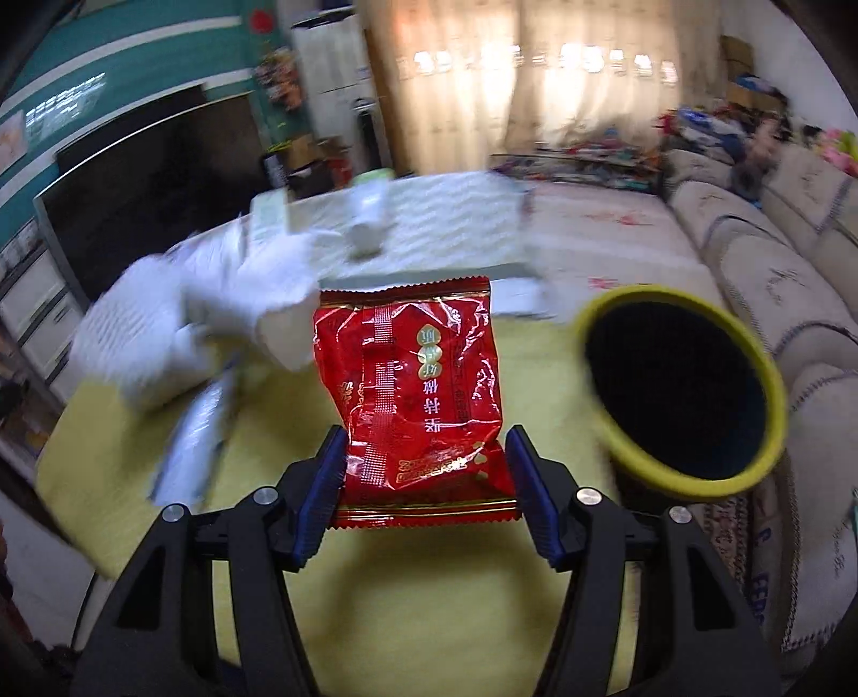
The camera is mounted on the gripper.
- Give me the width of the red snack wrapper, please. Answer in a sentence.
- The width across the red snack wrapper works out to 6.2 cm.
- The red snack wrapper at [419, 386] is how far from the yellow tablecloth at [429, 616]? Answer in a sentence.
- The distance of the yellow tablecloth from the red snack wrapper is about 9.9 cm.
